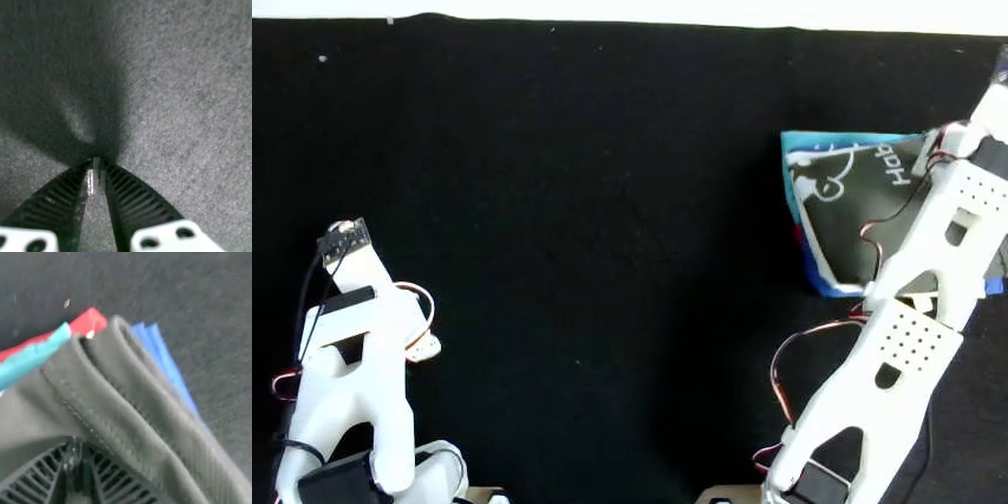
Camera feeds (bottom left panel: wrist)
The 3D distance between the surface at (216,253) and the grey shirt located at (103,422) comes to 137 millimetres.
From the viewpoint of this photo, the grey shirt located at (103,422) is 132 millimetres away.
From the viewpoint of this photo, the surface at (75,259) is 206 millimetres away.
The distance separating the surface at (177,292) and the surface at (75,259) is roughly 63 millimetres.
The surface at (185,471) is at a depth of 129 millimetres.
